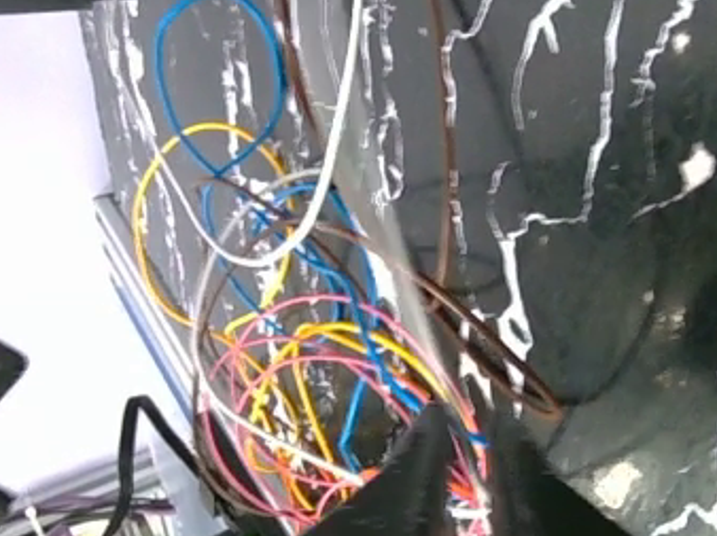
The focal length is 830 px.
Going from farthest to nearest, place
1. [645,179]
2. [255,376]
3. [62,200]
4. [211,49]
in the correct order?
1. [62,200]
2. [255,376]
3. [211,49]
4. [645,179]

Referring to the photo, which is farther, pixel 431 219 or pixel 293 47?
pixel 293 47

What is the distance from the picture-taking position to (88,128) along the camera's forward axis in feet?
1.958

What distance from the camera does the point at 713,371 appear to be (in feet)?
0.415

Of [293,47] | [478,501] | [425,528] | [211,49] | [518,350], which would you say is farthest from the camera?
[211,49]

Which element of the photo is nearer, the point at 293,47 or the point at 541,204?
the point at 541,204

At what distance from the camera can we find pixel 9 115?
569 millimetres

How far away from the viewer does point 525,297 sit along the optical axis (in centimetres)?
16.9

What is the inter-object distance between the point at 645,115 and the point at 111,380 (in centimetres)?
67.7

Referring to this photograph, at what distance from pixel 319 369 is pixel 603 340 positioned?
0.529 ft

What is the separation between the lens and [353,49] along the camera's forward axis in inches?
8.00

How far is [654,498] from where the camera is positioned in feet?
0.488

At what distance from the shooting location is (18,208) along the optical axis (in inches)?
24.03

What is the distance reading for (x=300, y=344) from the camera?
303 millimetres

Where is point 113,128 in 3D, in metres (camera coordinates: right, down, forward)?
(-0.134, -0.077, 0.489)

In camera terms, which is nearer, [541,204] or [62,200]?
[541,204]

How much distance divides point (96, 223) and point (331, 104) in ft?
1.501

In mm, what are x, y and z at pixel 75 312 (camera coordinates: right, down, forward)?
(-219, 36, 684)

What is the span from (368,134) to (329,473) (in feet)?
0.501

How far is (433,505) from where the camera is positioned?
9.9cm

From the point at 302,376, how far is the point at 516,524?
23.1cm

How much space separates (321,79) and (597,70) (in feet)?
0.352

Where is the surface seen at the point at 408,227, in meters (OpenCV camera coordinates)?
(0.013, -0.010, 0.207)
